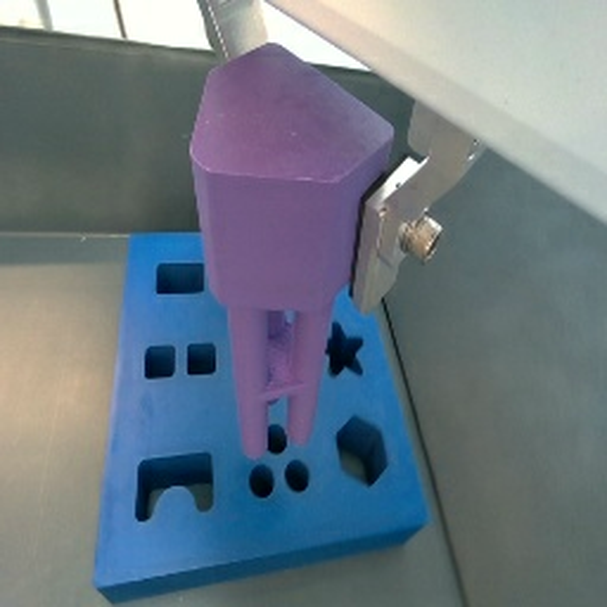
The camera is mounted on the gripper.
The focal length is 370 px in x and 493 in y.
viewer distance to the spot at pixel x=354, y=529: 26.1 cm.
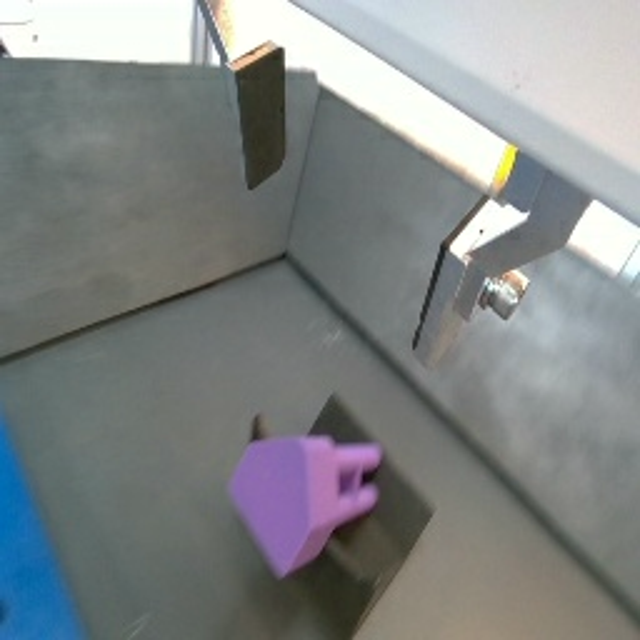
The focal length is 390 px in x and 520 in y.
viewer distance to the spot at pixel x=166, y=318: 44.3 cm.
